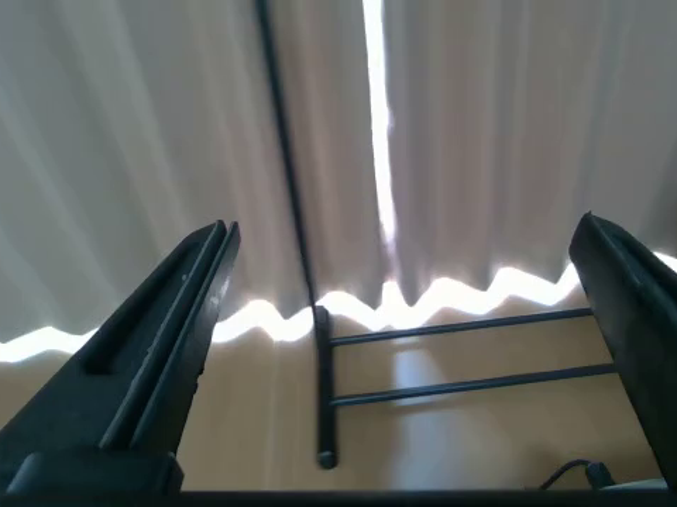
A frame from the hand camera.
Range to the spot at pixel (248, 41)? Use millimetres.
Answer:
About 778 millimetres
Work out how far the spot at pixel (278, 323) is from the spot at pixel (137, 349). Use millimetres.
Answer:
About 1016 millimetres
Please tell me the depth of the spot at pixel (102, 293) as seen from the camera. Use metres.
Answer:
About 1.102 metres
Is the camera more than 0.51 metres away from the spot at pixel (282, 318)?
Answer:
Yes
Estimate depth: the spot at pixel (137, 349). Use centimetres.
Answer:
About 13.6 centimetres
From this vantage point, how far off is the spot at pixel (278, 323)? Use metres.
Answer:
About 1.138 metres
